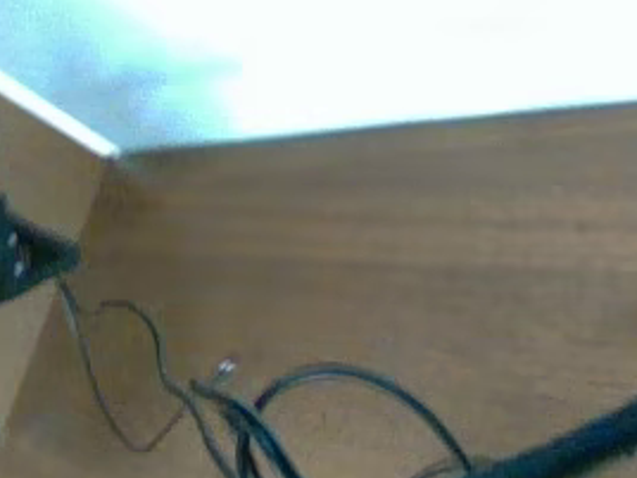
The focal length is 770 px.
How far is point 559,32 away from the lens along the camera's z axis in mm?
599

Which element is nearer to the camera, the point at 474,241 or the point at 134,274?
the point at 474,241

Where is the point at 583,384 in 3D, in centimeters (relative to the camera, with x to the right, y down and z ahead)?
(19.3, 10.6, 55.6)

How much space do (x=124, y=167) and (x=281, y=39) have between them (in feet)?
1.503

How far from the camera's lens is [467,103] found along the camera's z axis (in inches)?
28.81

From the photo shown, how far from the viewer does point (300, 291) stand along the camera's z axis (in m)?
0.780

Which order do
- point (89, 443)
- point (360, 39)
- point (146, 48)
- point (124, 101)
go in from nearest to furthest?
point (360, 39)
point (146, 48)
point (89, 443)
point (124, 101)

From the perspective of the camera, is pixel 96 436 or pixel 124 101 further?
pixel 124 101

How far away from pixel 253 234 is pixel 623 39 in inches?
17.15

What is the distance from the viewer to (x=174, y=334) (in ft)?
2.874

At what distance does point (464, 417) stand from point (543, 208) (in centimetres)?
18.5

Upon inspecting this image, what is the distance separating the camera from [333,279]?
0.758 meters

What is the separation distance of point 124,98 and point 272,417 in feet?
1.507

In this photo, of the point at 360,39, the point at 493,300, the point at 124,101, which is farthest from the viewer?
the point at 124,101

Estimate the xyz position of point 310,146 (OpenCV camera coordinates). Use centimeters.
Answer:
(-1.0, -10.1, 87.1)

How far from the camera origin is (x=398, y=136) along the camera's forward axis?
789mm

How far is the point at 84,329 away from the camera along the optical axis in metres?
0.996

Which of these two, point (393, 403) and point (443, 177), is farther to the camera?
point (443, 177)

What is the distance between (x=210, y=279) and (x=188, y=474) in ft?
0.733

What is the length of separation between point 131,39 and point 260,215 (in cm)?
22.8

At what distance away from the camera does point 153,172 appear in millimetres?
1055

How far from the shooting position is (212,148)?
989 millimetres

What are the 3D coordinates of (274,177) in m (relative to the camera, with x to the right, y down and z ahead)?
(-0.050, -0.068, 0.885)
